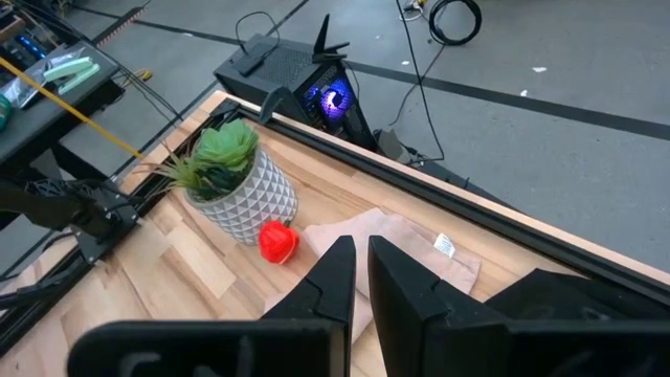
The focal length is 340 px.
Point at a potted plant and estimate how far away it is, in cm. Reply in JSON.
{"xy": [241, 193], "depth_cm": 46.4}
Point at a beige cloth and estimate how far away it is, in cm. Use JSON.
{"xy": [456, 268], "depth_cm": 40.5}
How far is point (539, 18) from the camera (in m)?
1.88
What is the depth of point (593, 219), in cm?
117.9
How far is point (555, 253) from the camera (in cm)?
38.3
